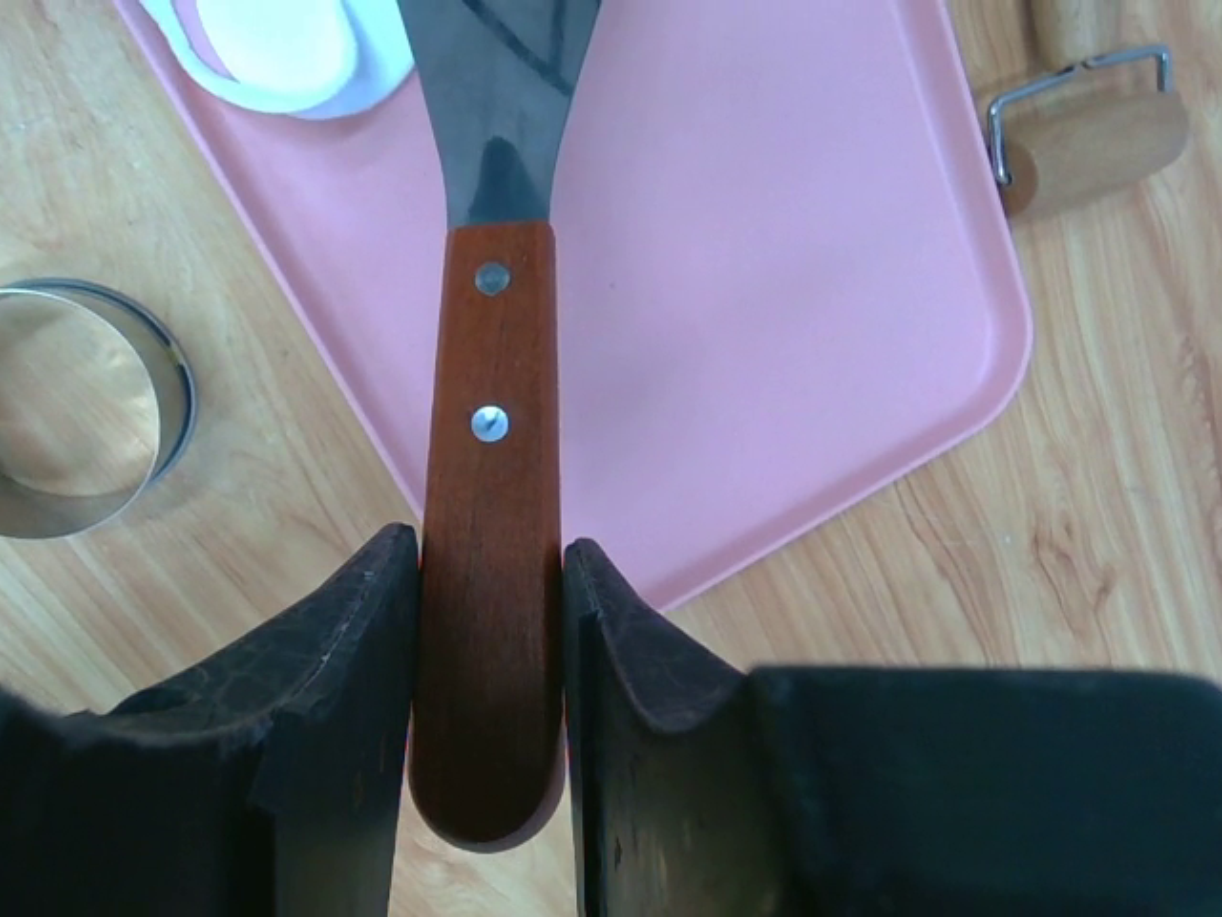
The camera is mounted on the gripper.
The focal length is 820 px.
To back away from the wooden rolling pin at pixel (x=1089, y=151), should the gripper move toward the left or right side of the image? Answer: left
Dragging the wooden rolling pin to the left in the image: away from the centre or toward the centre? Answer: toward the centre
